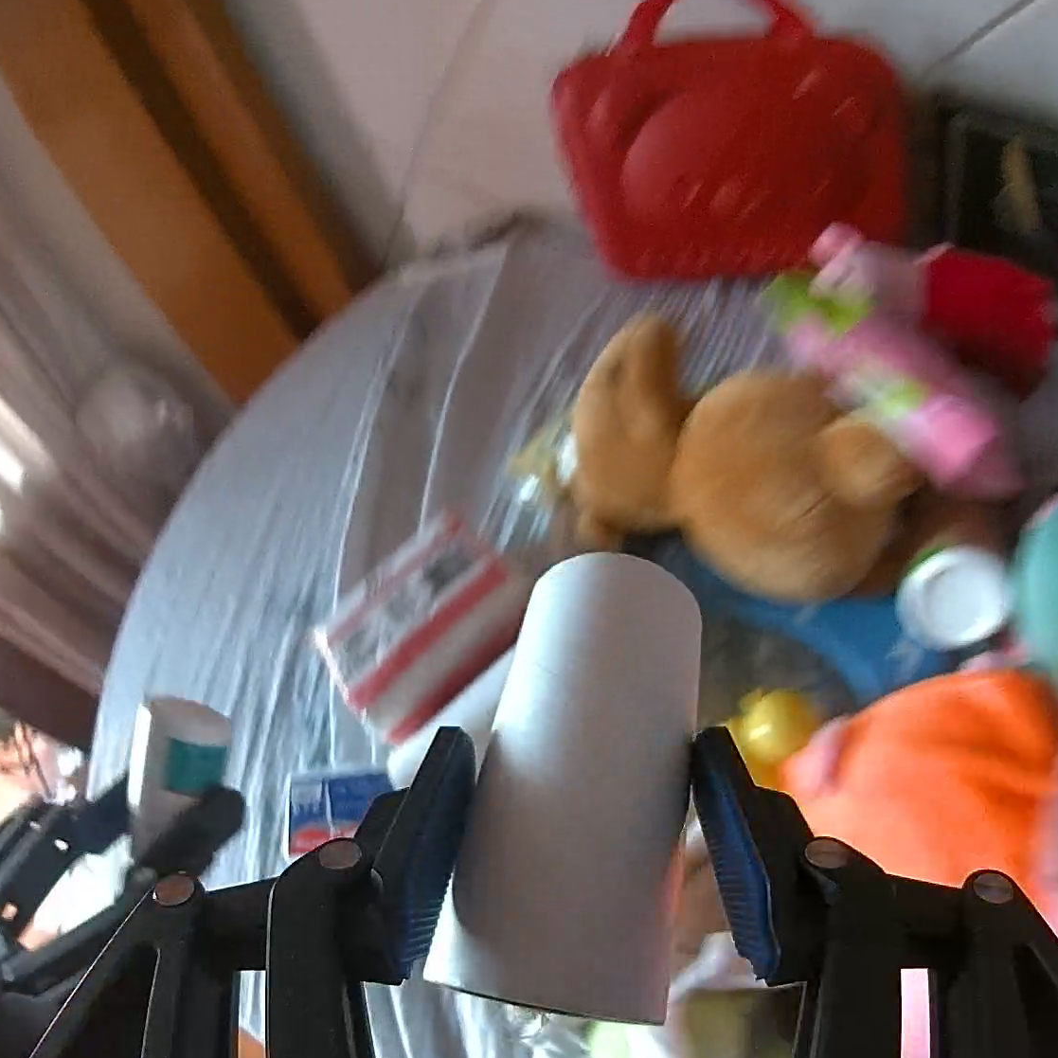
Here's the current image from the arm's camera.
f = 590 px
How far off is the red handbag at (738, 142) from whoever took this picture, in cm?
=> 32.8 cm
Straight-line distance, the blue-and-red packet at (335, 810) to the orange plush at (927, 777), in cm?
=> 28.3 cm
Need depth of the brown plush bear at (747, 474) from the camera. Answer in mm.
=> 237 mm
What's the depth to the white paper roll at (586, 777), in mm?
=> 100 mm
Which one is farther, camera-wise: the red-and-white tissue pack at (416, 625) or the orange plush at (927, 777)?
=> The red-and-white tissue pack
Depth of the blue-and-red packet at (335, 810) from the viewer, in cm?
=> 28.0 cm
